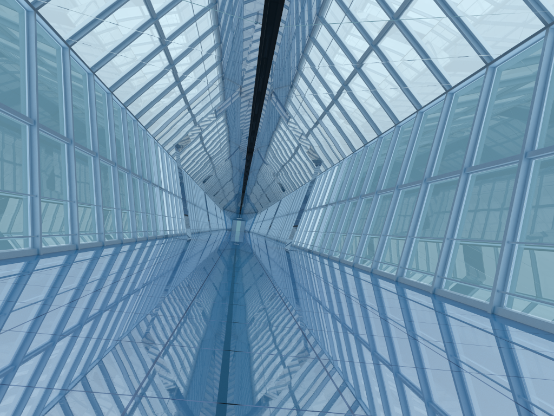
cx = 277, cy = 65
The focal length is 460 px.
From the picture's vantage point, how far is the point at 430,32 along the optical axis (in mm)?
7526

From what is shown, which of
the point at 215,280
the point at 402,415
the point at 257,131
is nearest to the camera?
the point at 402,415

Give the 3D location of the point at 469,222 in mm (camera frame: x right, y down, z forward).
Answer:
(12743, 10378, 30264)

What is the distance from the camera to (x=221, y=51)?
8240mm

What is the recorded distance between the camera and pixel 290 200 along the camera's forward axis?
40.9 m

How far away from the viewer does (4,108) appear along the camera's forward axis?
293 inches

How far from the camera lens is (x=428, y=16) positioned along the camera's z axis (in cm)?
687

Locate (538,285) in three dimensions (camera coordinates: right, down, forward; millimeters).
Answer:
(18374, 15480, 32175)

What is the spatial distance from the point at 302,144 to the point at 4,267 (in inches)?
483

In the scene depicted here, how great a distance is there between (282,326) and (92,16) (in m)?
6.62

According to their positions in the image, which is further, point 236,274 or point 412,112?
point 412,112

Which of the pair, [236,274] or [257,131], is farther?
[257,131]

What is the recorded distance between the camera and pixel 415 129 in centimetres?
1323

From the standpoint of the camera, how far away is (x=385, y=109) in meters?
12.8

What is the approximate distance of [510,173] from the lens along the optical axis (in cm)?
3469

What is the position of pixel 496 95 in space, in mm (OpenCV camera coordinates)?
(18474, 2566, 38571)

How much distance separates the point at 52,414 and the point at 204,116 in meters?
12.2

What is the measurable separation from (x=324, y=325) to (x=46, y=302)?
2437 mm

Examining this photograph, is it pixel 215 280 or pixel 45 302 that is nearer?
pixel 45 302

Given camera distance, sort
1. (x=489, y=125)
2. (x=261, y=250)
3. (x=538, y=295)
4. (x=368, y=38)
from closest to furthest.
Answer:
(x=368, y=38), (x=261, y=250), (x=538, y=295), (x=489, y=125)

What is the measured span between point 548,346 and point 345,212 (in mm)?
14226

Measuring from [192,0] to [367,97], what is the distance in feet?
20.0

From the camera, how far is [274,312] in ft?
15.1
